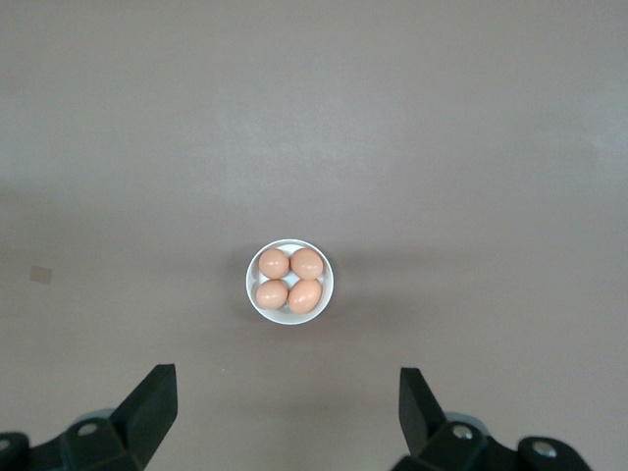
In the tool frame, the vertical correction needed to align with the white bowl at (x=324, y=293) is 6.3 cm down.
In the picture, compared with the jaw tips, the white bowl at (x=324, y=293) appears higher.
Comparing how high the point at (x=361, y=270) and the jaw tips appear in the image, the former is higher.
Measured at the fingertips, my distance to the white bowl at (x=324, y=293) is 37.1 cm.
